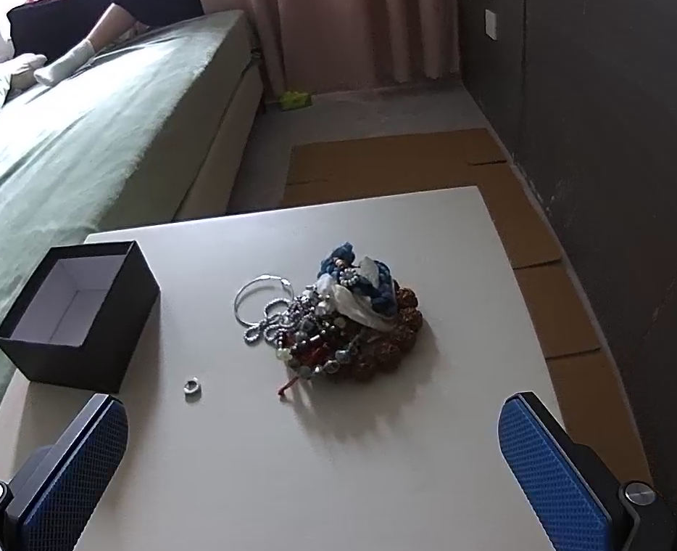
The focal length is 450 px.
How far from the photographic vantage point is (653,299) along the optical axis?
23.71 inches

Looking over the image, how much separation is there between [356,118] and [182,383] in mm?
1426

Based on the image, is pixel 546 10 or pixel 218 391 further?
pixel 546 10

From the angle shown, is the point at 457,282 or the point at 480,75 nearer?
the point at 457,282

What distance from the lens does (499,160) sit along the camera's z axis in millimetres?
1262

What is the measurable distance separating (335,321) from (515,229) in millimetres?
866

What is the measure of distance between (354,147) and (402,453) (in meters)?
1.27

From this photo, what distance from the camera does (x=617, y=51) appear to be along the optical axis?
58.5 cm

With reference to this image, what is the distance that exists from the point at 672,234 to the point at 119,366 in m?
0.72

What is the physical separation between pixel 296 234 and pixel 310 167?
989 millimetres

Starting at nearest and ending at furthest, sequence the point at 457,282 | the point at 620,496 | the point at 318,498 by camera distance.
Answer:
1. the point at 620,496
2. the point at 318,498
3. the point at 457,282

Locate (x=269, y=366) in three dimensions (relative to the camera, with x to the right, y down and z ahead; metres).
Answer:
(-0.049, 0.065, 0.315)

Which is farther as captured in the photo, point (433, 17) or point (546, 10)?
point (433, 17)

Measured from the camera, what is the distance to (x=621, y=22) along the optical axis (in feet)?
1.78

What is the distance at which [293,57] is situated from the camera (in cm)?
159.1

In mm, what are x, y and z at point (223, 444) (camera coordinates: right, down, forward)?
(-74, 110, 271)

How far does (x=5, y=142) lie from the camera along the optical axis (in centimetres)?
85.4

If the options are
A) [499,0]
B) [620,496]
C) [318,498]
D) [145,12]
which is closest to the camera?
[620,496]

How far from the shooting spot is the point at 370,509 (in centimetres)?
22.9

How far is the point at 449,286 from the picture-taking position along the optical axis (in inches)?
13.53

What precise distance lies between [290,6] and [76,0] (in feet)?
3.04

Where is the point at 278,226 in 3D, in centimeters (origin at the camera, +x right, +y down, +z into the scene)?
(-5.8, -4.8, 43.0)

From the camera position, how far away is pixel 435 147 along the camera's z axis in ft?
4.44
